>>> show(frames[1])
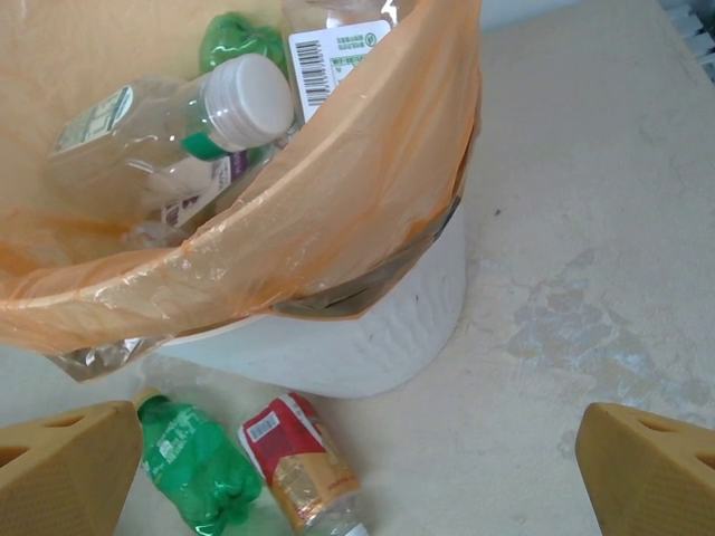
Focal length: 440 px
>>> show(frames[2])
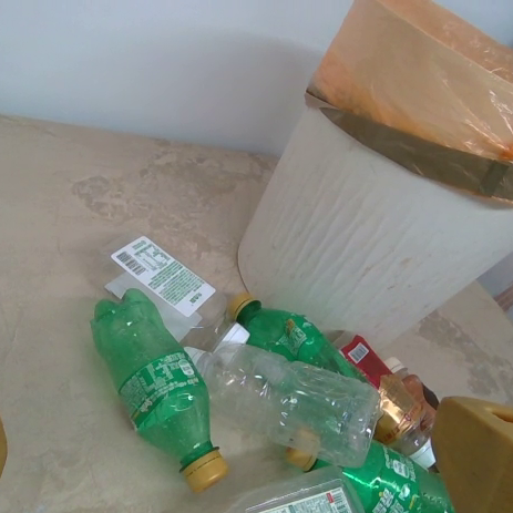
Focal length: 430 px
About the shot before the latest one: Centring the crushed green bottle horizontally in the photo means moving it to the right.
